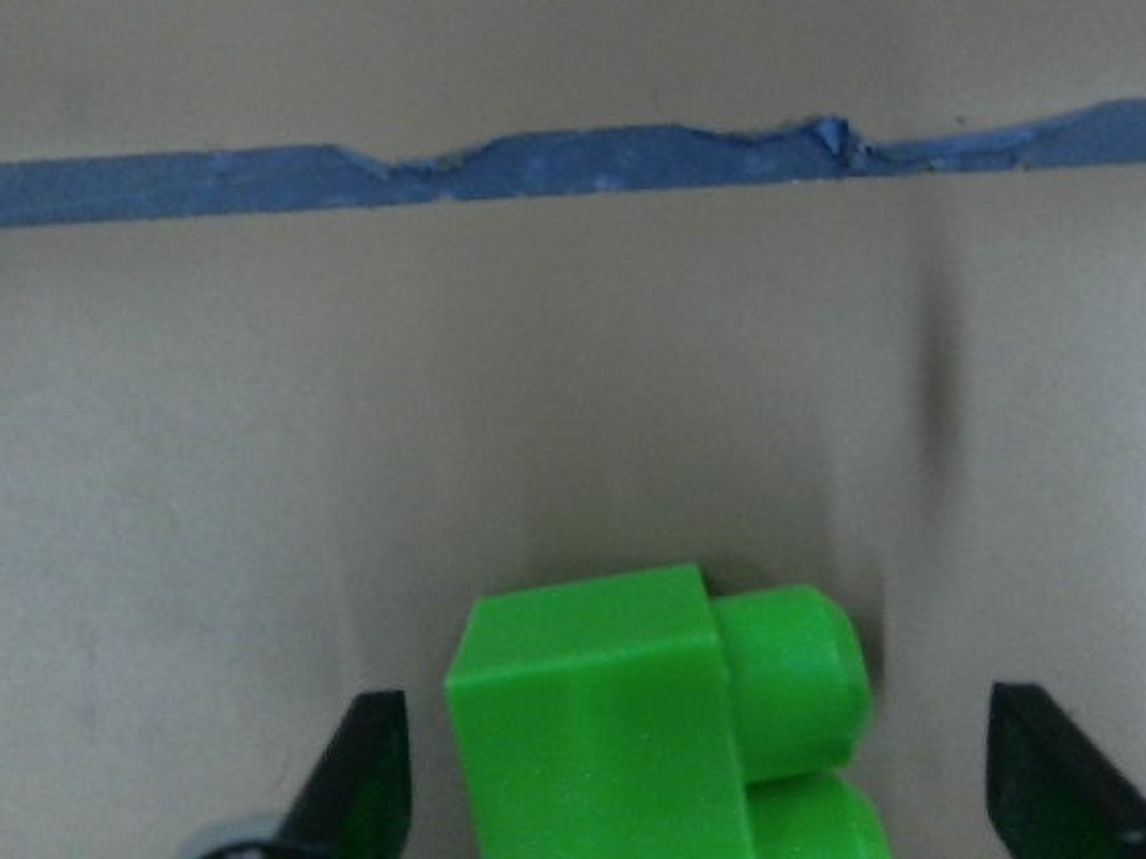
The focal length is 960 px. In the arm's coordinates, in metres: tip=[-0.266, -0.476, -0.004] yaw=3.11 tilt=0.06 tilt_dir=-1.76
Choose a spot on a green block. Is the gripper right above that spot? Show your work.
Green block: pixel (621, 705)
Going straight down, the gripper lands at: (692, 709)
Gap right in the picture: about -0.011 m
Gap up in the picture: about 0.014 m
Picture right, in the arm's axes = (cos(yaw), sin(yaw)) = (cos(3.11), sin(3.11)) = (-1.000, 0.032)
Picture up, in the arm's axes = (-sin(yaw), cos(yaw)) = (-0.032, -1.000)
Move = gap right * picture right + gap up * picture up = -0.011 * (-1.000, 0.032) + 0.014 * (-0.032, -1.000) = (0.011, -0.014) m
Target = tip + move = (-0.266, -0.476) + (0.011, -0.014) = (-0.255, -0.490) m
Length of the move = sqrt(0.011^2 + (-0.014)^2) = 0.018 m
Lined up (within 0.02 m)? 0.018 < 0.02, so yes
